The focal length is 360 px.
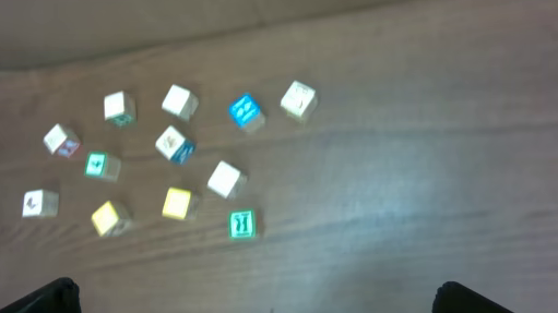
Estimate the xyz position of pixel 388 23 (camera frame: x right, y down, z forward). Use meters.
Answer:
(0.130, -0.159, 0.433)

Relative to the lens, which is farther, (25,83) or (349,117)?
(25,83)

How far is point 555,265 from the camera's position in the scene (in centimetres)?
33.0

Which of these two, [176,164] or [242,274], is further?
[176,164]

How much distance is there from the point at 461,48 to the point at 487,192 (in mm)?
162

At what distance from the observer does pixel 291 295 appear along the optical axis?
0.378m

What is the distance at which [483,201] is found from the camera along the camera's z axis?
14.10 inches

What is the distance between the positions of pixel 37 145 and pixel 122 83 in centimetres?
16.3

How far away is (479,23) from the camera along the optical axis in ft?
1.333

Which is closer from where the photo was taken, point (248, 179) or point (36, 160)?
point (248, 179)

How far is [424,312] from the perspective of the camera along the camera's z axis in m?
0.344

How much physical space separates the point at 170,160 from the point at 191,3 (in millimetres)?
197

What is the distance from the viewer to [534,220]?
343 mm

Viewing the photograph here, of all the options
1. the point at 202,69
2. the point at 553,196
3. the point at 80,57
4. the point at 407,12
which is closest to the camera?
the point at 553,196

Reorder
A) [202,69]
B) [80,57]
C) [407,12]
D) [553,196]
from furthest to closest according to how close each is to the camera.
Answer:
[80,57] → [202,69] → [407,12] → [553,196]

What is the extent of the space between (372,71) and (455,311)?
368 mm

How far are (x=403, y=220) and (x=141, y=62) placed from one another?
0.410 metres

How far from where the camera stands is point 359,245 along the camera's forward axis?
0.375 meters

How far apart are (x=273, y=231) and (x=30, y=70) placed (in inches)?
19.14

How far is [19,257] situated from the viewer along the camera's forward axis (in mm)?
472

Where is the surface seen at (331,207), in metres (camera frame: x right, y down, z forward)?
(0.057, 0.057, 0.392)

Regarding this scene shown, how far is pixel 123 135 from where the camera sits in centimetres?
48.3

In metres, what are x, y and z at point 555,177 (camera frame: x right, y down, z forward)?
(0.266, 0.020, 0.349)
